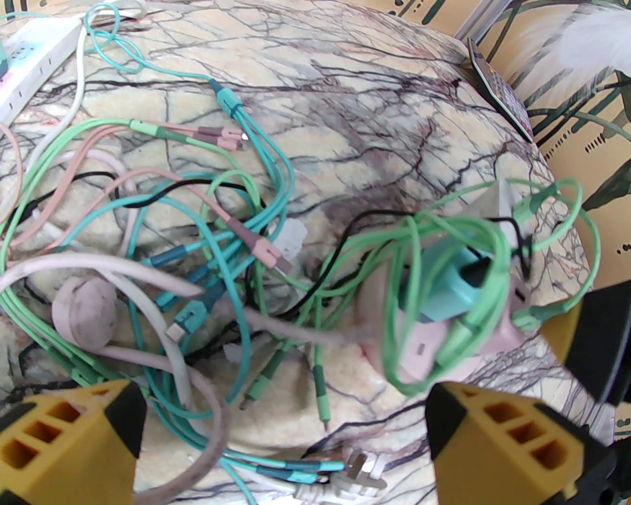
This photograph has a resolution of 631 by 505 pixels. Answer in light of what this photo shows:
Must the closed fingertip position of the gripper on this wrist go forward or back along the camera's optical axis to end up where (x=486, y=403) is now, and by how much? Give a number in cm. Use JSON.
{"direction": "back", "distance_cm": 2.3}

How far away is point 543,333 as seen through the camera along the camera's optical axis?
0.131 metres

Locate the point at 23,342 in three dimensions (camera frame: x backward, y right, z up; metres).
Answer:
(-0.131, -0.150, -0.056)

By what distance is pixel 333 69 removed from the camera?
29.6cm

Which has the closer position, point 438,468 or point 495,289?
point 438,468

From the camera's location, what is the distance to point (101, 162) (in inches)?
7.32

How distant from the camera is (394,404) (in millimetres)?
184

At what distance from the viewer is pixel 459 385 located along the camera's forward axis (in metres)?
0.081

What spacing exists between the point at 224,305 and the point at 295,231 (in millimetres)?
65

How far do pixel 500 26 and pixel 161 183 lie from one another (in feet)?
2.372

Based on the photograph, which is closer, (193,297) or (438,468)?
(438,468)

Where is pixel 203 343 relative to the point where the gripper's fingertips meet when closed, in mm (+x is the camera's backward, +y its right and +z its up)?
(-75, -40, -8)

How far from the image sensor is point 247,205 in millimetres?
206

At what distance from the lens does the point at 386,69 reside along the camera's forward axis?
13.01 inches

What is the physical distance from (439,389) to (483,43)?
74.7cm

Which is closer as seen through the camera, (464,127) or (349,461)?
(349,461)

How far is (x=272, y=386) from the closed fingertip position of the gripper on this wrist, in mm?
83

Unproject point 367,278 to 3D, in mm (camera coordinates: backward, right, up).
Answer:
(-191, 46, -21)

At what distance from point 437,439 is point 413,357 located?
80 mm

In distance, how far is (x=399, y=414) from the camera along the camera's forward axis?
0.597 feet

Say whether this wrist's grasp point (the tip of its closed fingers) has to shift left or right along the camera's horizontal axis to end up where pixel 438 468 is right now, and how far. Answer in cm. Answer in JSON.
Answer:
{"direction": "right", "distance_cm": 5.2}

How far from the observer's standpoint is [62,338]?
0.412 ft

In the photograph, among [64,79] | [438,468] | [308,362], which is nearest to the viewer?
[438,468]

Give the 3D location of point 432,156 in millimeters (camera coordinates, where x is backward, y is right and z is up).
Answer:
(-288, 139, 84)

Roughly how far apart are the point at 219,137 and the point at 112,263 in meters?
0.118

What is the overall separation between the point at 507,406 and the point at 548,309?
3.83 inches

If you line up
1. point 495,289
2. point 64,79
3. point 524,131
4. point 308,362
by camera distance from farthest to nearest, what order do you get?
point 524,131, point 64,79, point 308,362, point 495,289
